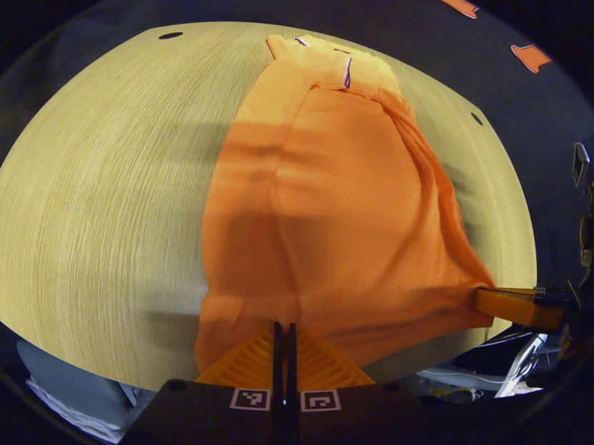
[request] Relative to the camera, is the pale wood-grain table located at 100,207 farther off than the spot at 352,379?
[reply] yes
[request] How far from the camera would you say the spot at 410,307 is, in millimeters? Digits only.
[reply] 189
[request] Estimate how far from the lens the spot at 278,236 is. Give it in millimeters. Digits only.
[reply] 180
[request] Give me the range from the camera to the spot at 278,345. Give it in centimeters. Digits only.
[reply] 11.0
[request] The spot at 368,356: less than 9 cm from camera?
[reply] no
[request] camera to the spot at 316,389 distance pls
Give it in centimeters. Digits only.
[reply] 6.8
